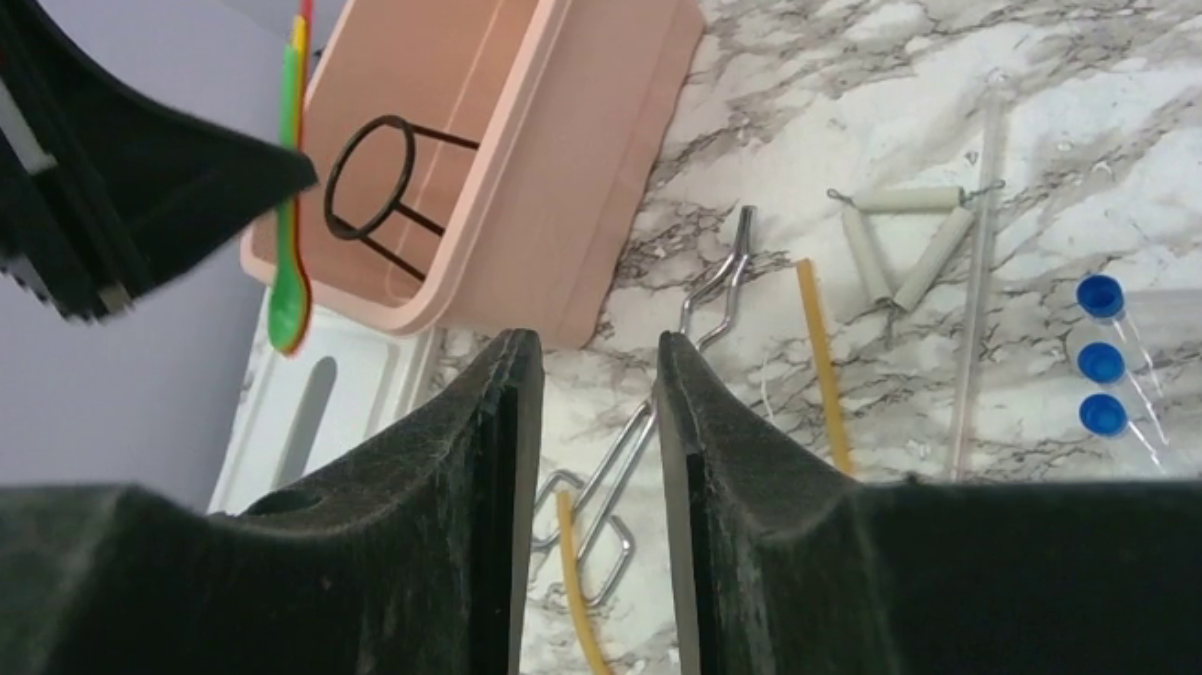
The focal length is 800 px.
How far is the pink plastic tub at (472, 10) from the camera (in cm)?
54.0
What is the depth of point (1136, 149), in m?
0.35
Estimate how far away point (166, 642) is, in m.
0.04
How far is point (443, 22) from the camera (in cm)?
58.1
